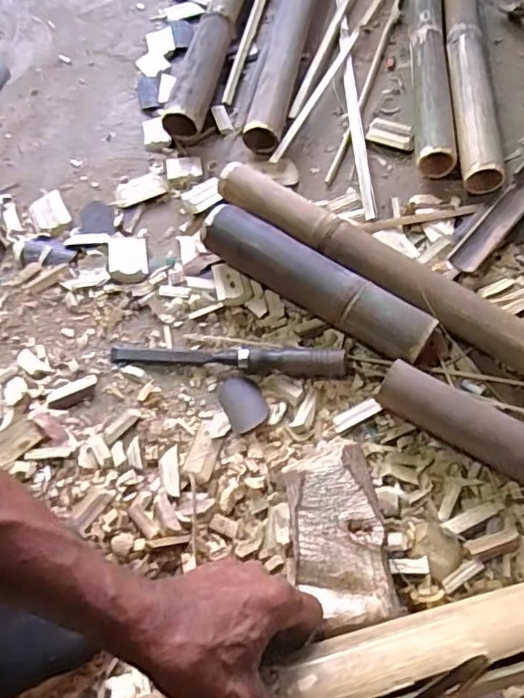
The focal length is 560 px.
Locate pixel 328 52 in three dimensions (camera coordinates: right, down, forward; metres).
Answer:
(0.099, -0.440, 0.779)

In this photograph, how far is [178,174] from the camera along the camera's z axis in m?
0.701

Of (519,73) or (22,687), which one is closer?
(22,687)

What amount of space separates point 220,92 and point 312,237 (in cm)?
30.8

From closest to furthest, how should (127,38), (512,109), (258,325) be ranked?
(258,325) → (512,109) → (127,38)

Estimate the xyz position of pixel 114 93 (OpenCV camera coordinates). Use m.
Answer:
(-0.204, -0.359, 0.773)

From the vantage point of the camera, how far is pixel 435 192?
0.682 meters

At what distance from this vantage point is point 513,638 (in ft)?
1.281

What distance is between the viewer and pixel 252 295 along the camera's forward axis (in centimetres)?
61.0

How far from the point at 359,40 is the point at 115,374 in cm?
60.2

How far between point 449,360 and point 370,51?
1.644 ft

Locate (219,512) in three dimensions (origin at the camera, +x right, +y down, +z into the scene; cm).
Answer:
(-3.5, 14.4, 53.5)

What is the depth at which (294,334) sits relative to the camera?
597 millimetres

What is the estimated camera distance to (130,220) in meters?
0.676

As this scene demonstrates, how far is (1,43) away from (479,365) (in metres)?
0.814

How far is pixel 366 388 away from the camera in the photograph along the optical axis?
57.1 cm

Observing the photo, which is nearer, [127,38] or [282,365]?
[282,365]

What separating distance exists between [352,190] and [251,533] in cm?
41.0

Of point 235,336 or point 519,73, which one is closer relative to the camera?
point 235,336

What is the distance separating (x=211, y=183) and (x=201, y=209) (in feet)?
0.128

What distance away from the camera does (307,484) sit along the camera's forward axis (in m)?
0.489

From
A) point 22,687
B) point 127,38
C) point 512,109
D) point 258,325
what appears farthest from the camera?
point 127,38

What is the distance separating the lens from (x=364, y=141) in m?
0.710
